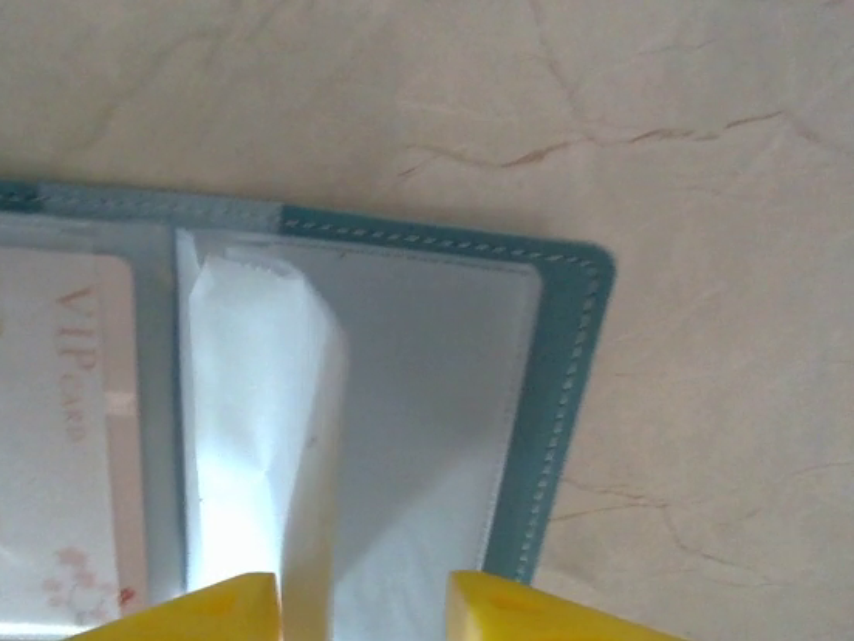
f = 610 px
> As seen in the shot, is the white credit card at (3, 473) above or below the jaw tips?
Above.
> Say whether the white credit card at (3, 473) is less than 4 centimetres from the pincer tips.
No.
